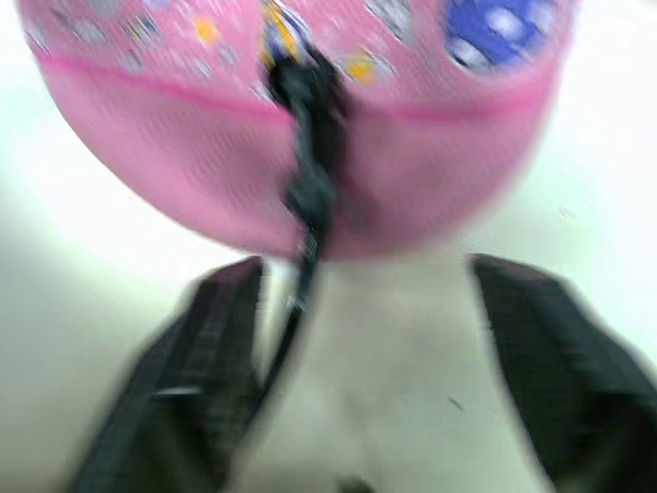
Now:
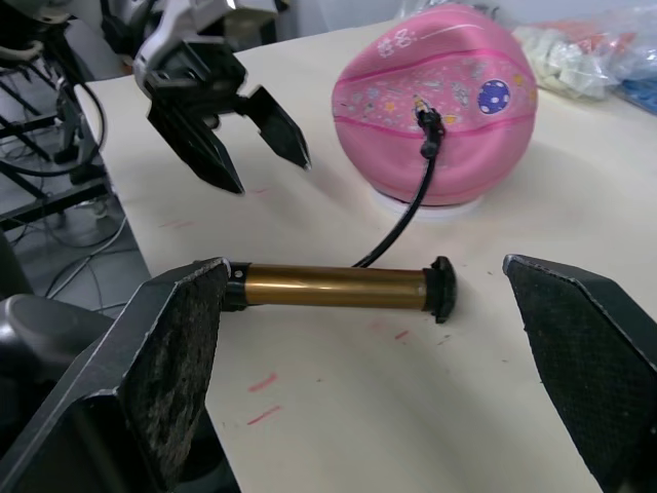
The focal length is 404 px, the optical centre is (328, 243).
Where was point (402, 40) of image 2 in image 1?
out of view
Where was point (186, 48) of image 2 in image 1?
out of view
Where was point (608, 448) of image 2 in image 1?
on the gripper
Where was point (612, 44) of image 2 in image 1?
out of view
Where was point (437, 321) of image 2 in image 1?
out of view
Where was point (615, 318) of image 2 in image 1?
on the gripper
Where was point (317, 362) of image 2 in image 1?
out of view
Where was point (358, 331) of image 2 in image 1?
out of view
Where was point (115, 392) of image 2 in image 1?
on the gripper
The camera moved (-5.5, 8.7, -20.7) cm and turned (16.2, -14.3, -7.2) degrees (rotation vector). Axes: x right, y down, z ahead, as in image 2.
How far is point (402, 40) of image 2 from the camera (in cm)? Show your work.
Same point in image 1: out of view, so can't triangulate
Depth by eye ≈ 32.6 cm
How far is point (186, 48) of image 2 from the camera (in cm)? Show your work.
Same point in image 1: out of view, so can't triangulate
Depth by eye ≈ 25.5 cm
